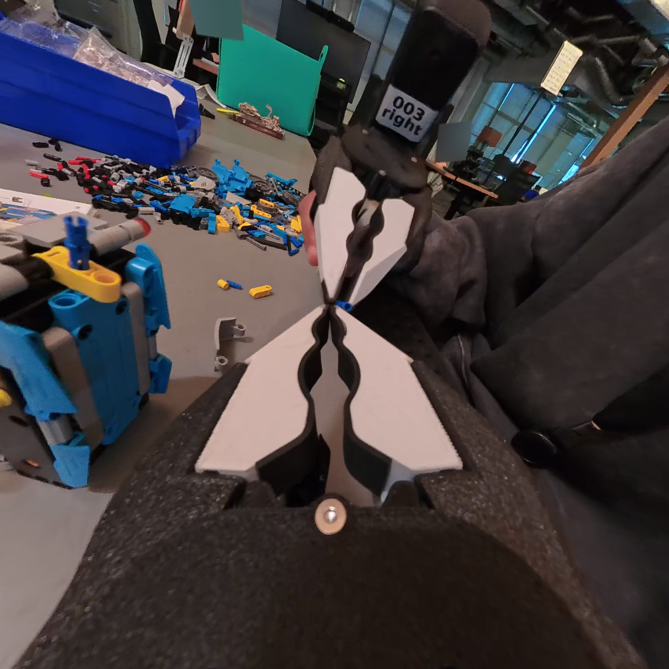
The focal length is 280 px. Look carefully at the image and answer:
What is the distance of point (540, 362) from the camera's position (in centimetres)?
27.1

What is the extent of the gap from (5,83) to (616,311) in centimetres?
72.3

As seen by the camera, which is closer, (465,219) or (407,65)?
(407,65)

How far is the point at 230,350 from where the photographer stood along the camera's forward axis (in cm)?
23.1

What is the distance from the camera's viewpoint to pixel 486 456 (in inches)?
2.61

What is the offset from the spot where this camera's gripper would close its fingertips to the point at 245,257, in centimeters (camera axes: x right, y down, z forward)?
(-10.9, -8.0, 19.1)

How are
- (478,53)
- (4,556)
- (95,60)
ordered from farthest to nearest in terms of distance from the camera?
(95,60), (478,53), (4,556)

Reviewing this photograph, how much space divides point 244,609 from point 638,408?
0.974ft

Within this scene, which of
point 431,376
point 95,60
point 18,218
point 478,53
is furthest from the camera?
point 95,60

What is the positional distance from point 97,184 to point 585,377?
557 millimetres

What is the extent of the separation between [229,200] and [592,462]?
52.1cm

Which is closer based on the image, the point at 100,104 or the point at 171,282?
the point at 171,282

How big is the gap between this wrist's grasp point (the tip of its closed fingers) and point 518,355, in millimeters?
237

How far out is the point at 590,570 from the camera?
0.20 m

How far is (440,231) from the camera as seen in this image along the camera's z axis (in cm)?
34.7

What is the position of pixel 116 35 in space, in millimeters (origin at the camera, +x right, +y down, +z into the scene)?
(-3395, -4658, 4366)

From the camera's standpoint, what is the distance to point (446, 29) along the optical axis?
0.498 feet

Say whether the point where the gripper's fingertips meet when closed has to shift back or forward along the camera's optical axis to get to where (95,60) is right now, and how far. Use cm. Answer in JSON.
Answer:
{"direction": "forward", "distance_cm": 25.4}

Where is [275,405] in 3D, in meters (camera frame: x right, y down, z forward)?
(-0.017, 0.020, 0.079)

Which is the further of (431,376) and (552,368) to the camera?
(552,368)

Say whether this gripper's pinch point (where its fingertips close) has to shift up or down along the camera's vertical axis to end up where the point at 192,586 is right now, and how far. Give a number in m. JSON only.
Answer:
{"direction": "down", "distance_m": 0.053}

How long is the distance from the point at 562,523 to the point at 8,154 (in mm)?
686

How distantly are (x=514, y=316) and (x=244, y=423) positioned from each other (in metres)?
0.38

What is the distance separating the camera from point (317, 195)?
177mm

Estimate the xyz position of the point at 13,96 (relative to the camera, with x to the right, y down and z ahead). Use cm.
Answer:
(-41.4, -30.7, 36.2)

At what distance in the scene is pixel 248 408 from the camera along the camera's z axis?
3.06 inches

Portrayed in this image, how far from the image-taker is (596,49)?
4028 mm
